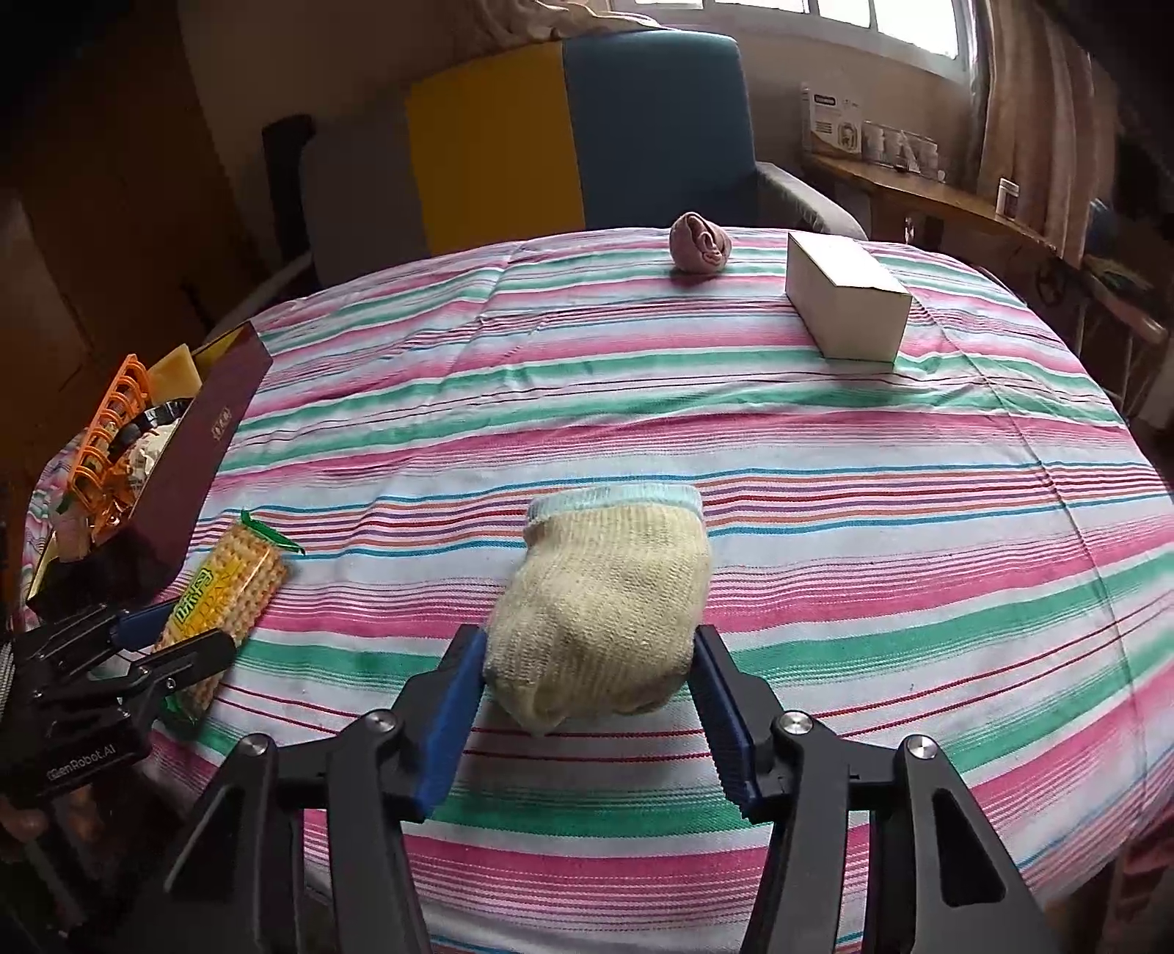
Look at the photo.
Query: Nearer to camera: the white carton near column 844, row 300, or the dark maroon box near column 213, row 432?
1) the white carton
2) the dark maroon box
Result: 1
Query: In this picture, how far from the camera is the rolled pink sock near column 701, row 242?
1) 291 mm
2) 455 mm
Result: 1
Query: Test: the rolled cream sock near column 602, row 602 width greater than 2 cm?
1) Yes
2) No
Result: 1
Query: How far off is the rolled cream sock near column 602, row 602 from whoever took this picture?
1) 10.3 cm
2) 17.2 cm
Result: 1
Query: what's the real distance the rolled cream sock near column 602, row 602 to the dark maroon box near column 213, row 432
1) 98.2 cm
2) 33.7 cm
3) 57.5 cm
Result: 2
